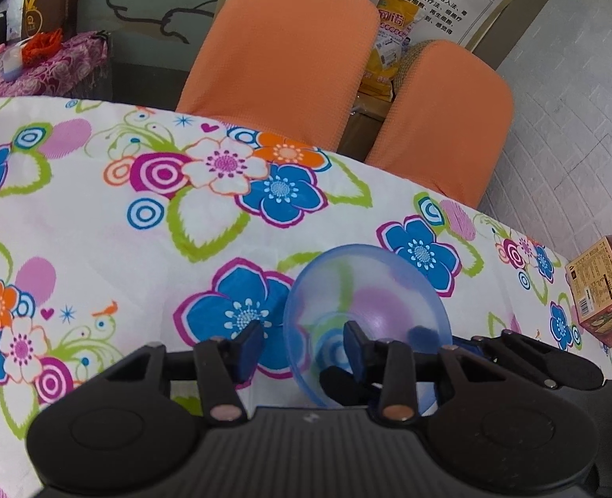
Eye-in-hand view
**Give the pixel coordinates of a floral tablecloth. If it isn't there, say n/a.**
[107, 238]

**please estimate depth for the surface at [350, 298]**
about 165 millimetres

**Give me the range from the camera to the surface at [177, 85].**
about 1080 millimetres

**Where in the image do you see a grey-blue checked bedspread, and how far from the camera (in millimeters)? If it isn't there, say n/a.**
n/a

